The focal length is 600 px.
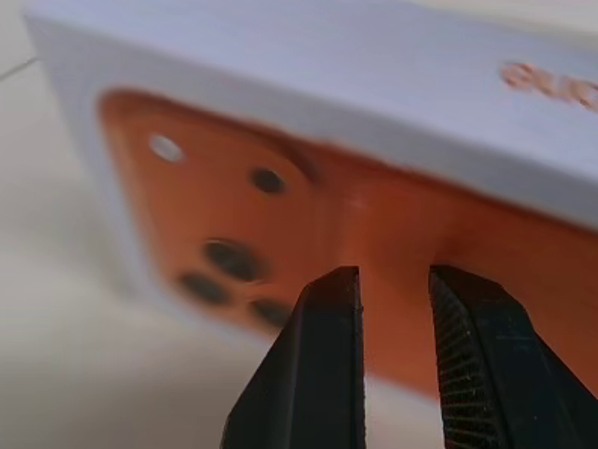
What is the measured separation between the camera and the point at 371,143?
8.8 centimetres

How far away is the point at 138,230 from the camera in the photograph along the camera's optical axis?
12.7 centimetres

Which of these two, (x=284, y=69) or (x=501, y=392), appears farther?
(x=284, y=69)

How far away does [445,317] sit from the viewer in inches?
3.29

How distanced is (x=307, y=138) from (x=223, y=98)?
0.59 inches

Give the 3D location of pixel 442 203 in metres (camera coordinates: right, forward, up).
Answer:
(0.022, 0.088, 0.003)

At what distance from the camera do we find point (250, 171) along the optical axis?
0.102 metres

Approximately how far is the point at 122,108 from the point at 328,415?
0.225 feet

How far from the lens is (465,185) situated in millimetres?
85

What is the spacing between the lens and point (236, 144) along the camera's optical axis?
0.326 ft

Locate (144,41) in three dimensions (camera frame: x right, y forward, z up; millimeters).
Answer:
(-24, 94, 29)

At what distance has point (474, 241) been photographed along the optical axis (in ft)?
0.293

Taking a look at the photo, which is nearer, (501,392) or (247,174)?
(501,392)

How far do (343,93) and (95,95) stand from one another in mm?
47

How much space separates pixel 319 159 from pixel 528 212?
32 mm

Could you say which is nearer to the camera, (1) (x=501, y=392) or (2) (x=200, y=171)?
(1) (x=501, y=392)

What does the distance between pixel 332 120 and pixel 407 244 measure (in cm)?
2.4

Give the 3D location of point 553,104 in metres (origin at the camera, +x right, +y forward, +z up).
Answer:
(0.037, 0.084, 0.018)

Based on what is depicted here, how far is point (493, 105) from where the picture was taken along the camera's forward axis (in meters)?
0.084

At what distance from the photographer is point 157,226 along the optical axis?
0.406 feet
